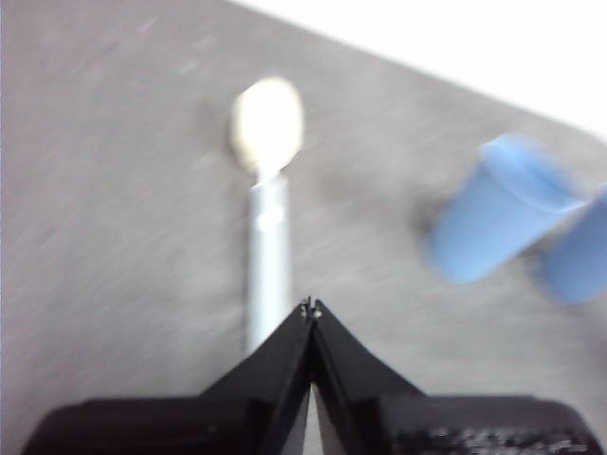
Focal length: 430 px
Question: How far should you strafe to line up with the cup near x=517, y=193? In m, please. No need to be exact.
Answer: 0.15 right

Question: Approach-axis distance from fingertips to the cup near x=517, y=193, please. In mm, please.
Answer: 187

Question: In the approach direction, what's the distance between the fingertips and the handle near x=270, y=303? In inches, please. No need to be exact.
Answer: 5

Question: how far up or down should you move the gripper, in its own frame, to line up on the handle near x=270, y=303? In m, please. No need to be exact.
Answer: 0.07 down

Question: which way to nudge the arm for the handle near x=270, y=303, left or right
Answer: left

